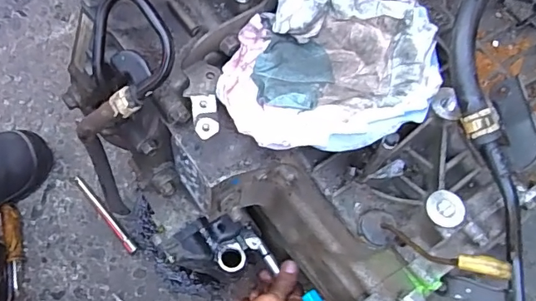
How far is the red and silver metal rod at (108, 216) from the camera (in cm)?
69.0
